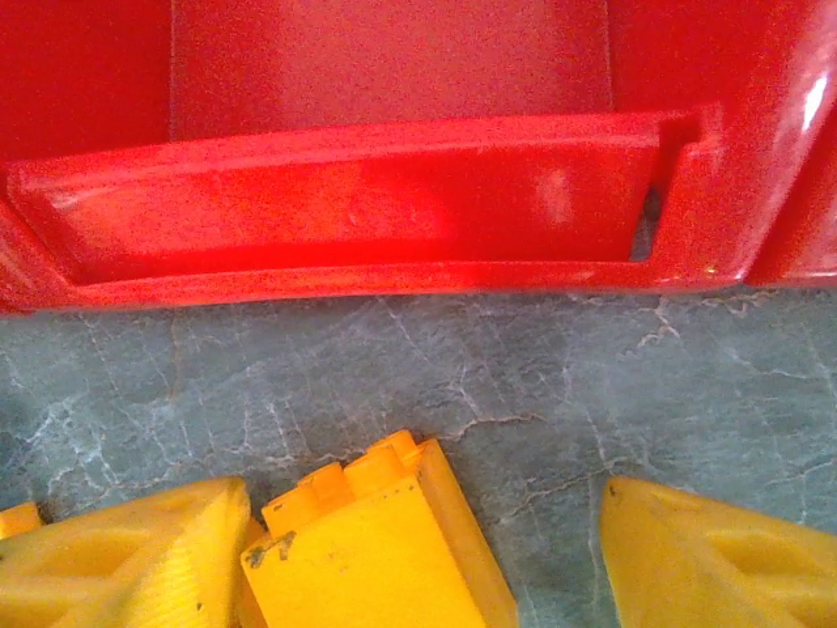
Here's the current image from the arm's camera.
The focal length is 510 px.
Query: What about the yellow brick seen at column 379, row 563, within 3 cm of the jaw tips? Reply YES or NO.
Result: YES.
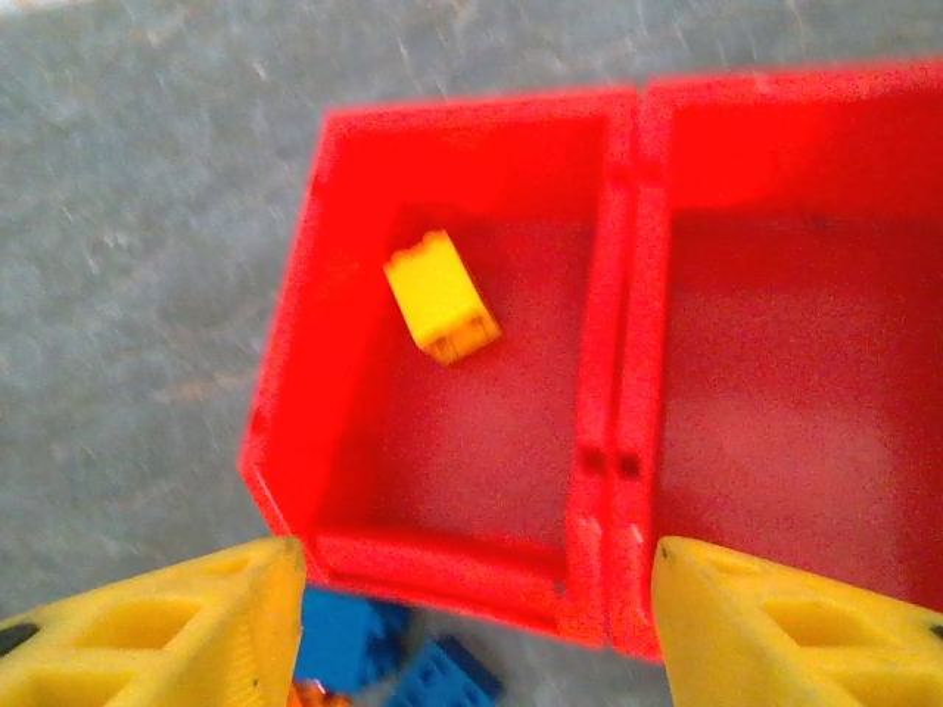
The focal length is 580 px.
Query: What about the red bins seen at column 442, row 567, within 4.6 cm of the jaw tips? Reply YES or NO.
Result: NO.
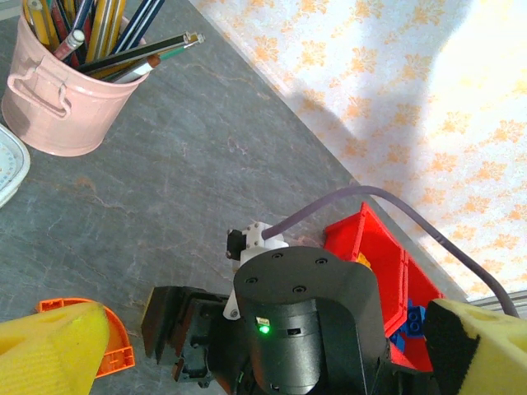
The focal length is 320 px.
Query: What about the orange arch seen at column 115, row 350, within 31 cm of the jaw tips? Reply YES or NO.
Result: YES.
